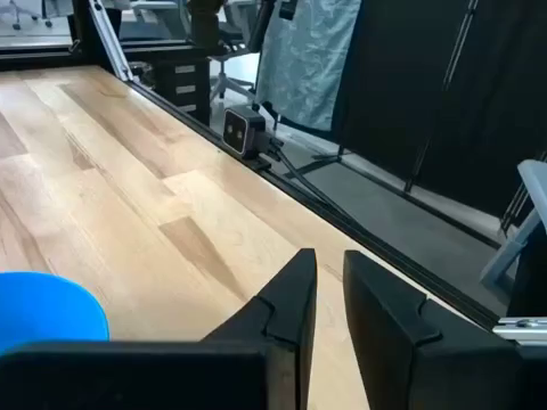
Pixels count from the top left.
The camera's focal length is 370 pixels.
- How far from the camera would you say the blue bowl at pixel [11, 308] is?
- 0.21 m
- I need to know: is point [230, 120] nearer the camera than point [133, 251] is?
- nope
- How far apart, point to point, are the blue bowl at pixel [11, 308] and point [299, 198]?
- 0.24 m
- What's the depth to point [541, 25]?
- 1.19 m
